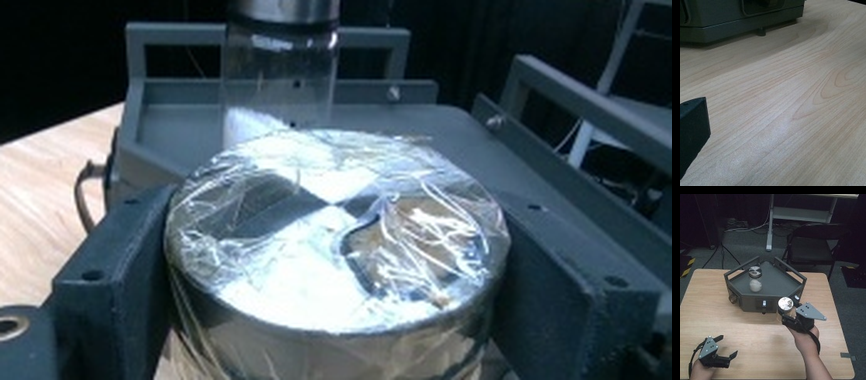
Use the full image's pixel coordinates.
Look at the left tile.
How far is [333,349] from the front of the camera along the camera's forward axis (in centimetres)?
6.6

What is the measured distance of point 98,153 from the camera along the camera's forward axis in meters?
0.450

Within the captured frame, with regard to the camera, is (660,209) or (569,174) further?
(660,209)

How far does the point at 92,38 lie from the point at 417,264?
1340 millimetres

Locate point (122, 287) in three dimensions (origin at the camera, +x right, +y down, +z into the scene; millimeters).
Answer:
(-27, 12, 66)

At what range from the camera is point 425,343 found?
70 mm

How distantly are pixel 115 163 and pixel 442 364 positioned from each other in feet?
0.673

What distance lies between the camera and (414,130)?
33.2 centimetres

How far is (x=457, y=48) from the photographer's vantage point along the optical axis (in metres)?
2.313

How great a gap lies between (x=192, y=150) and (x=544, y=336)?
233 mm

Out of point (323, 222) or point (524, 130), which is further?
point (524, 130)

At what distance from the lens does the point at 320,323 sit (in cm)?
6.6

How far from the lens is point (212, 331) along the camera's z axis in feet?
0.236

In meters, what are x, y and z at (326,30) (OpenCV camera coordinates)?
(-0.005, -0.070, 0.239)

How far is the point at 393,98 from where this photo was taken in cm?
35.9

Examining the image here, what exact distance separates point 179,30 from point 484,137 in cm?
19.9

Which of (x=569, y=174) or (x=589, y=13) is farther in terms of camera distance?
(x=589, y=13)
